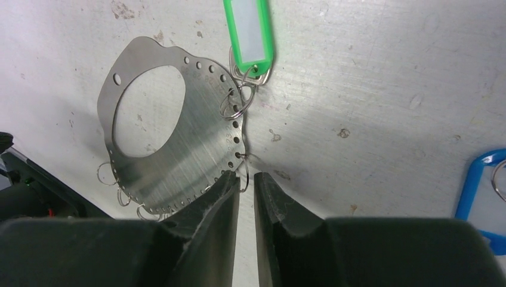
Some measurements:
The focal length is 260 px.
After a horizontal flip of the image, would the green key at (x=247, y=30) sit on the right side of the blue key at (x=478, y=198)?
yes
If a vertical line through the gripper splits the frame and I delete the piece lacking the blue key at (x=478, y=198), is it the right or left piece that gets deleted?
left
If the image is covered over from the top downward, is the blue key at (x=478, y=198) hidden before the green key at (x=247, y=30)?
no
